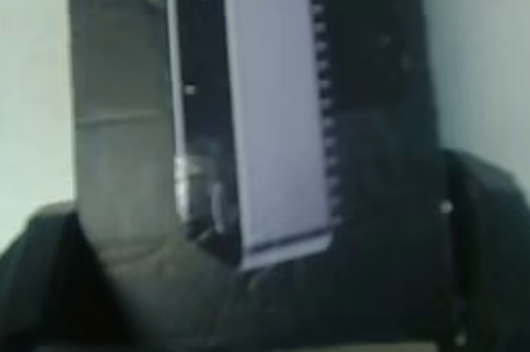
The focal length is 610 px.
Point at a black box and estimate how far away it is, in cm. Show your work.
Location: (263, 172)
Endpoints: (74, 55), (425, 34)
Apparent span = sqrt((425 - 74)**2 + (55 - 34)**2) = 352 px
Real span ~ 5.8 cm
Distance from the camera = focal length * real span / apparent span = 610 * 5.8 / 352 = 10.1 cm
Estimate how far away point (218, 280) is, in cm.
9.3
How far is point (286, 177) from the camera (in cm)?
9.5
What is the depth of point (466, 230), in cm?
9.2
